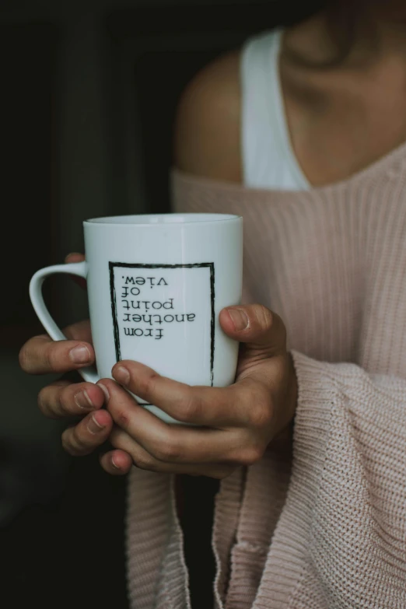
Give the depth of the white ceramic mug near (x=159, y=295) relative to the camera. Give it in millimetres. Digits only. 479
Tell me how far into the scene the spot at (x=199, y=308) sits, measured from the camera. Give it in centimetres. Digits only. 48.6
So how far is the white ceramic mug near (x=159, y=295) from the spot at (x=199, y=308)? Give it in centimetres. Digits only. 2.4
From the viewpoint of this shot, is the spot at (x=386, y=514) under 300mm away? No.
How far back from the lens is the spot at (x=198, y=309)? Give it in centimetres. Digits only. 48.6
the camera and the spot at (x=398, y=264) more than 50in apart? No.
